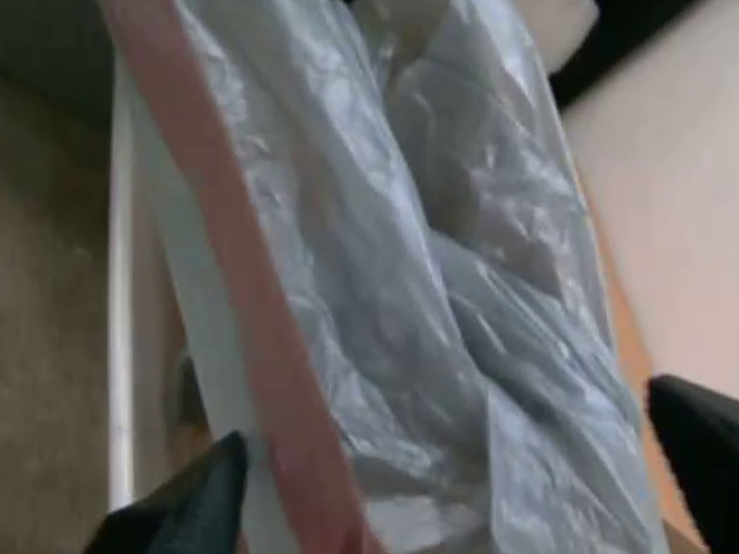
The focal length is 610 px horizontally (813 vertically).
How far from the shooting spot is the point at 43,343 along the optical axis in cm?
60.4

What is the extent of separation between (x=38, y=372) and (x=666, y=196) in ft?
2.226

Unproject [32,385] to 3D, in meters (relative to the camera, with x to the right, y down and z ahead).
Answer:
(-0.311, 0.076, 0.579)

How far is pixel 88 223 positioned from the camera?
69.8 cm

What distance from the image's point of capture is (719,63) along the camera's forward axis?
70.1cm

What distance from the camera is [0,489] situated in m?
0.523

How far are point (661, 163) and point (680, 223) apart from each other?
67mm

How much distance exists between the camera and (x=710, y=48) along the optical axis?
0.714 meters

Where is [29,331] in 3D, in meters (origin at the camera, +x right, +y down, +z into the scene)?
(-0.321, 0.040, 0.597)

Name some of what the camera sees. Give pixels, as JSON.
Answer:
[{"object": "garbage bag", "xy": [410, 264]}]

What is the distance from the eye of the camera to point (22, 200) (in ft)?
2.127

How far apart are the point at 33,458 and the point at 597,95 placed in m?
0.713

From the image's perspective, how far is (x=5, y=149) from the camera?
656 millimetres

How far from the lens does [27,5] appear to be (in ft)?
2.082
